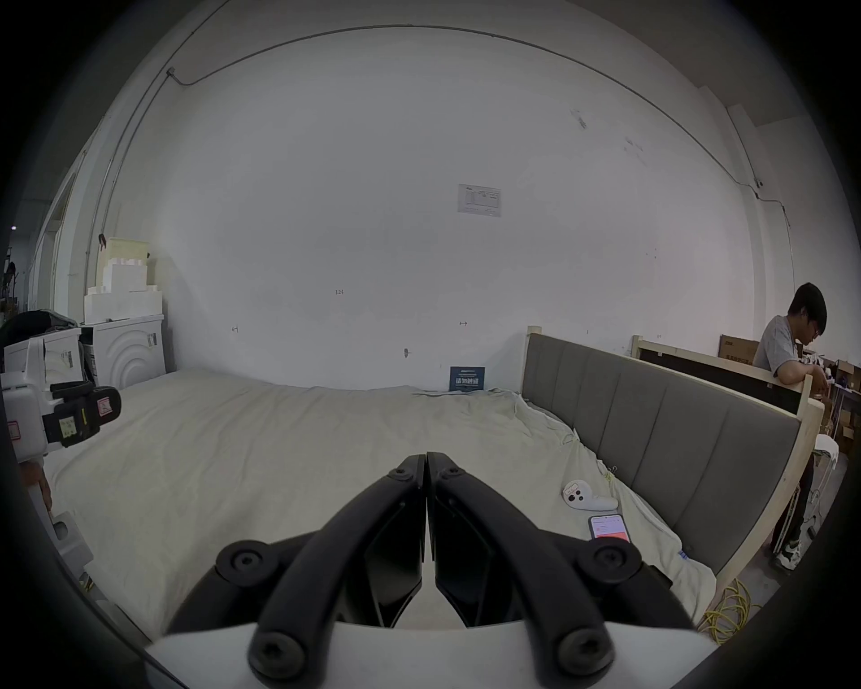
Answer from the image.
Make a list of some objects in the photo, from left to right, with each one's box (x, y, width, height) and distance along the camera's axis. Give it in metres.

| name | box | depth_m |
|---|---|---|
| dark blue box | [449, 366, 36, 26] | 1.271 |
| white VR controller | [562, 480, 56, 31] | 0.426 |
| smartphone | [588, 514, 42, 28] | 0.342 |

